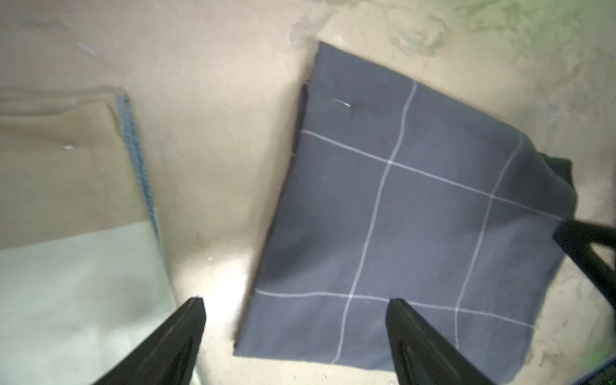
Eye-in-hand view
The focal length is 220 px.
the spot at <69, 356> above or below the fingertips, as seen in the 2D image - below
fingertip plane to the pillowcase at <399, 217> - 65 mm
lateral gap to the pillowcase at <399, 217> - right by 72 mm
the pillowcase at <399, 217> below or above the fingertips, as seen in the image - above
